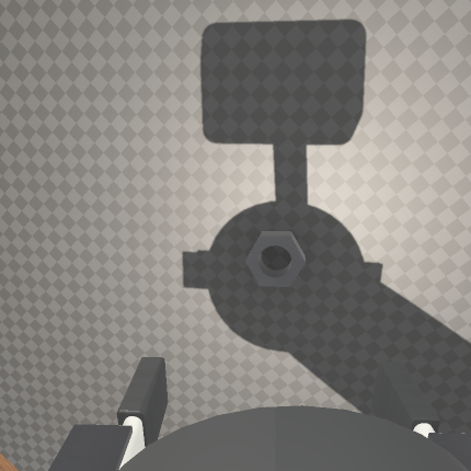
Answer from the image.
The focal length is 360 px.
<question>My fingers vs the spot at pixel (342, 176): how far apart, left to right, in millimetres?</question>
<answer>50 mm right.</answer>
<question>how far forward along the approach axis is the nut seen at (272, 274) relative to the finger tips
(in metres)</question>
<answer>0.11 m.</answer>
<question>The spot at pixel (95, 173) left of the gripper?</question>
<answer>Yes.</answer>
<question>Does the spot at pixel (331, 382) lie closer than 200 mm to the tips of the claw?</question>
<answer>Yes.</answer>
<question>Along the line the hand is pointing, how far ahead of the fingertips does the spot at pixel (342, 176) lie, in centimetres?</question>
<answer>12 cm.</answer>
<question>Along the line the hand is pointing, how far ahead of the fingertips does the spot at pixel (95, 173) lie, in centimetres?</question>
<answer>14 cm.</answer>
